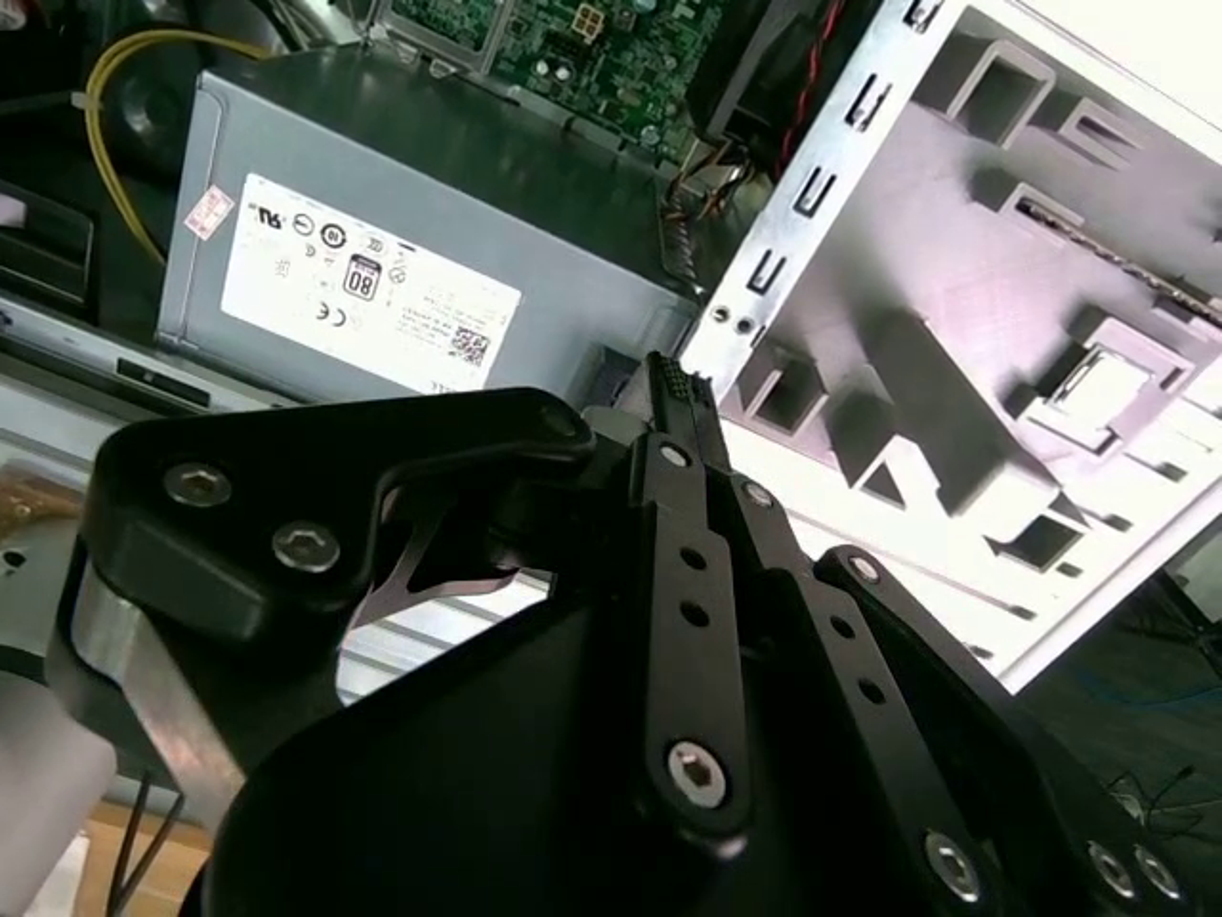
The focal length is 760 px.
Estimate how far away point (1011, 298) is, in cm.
36.3
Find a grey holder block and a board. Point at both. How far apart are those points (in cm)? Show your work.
Grey holder block: at (986, 85), depth ≈ 30.2 cm
Board: at (617, 65), depth ≈ 30.6 cm
Gap in the image plane ≈ 14.9 cm
Depth gap = 30.6 - 30.2 = 0.4 cm
Total distance = sqrt(gap in the image plane^2 + depth gap^2) = sqrt(14.9^2 + 0.4^2) = 14.9 cm
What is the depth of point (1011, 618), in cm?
48.3
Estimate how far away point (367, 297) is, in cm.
21.3
